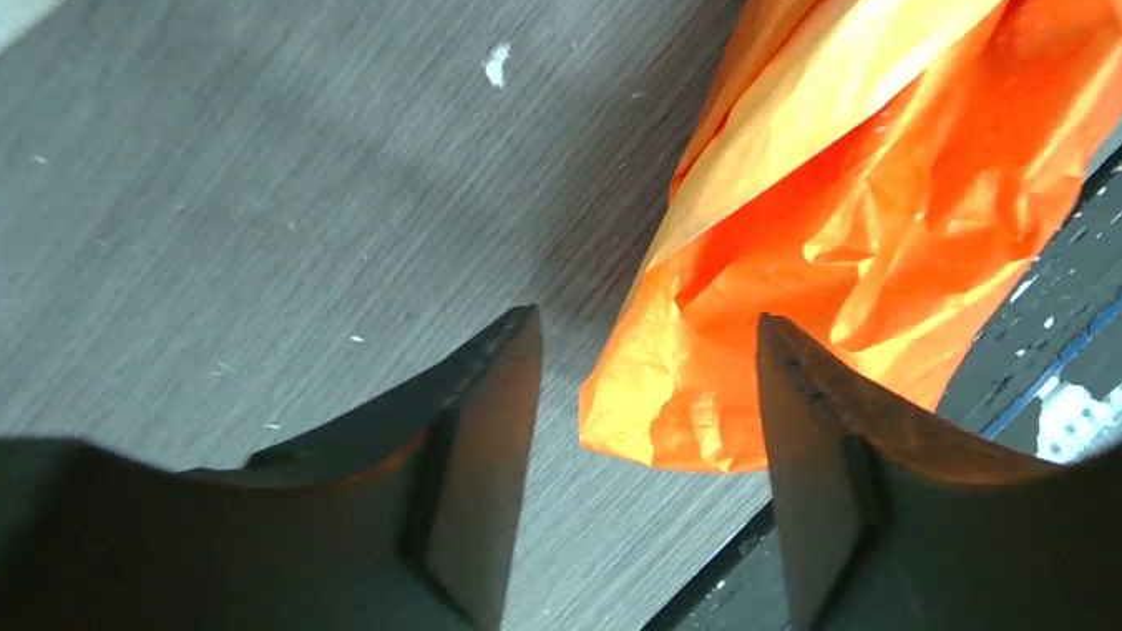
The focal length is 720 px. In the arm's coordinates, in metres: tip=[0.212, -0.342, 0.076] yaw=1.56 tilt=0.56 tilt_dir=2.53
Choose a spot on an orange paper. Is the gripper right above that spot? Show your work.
Orange paper: pixel (925, 83)
Going straight down, the gripper lands at: (575, 218)
Error right in the picture ≈ 0.063 m
Error up in the picture ≈ 0.046 m
Picture right, in the arm's axes = (cos(yaw), sin(yaw)) = (cos(1.56), sin(1.56)) = (0.011, 1.000)
Picture up, in the arm's axes = (-sin(yaw), cos(yaw)) = (-1.000, 0.011)
Move = error right × picture right + error up × picture up = 0.063 × (0.011, 1.000) + 0.046 × (-1.000, 0.011) = (-0.045, 0.064) m
Goal = tip + move = (0.212, -0.342) + (-0.045, 0.064) = (0.167, -0.278) m
Length of the move = √((-0.045)² + 0.064²) = 0.078 m
Lined up (within 0.02 m)? 0.078 ≥ 0.02, so no
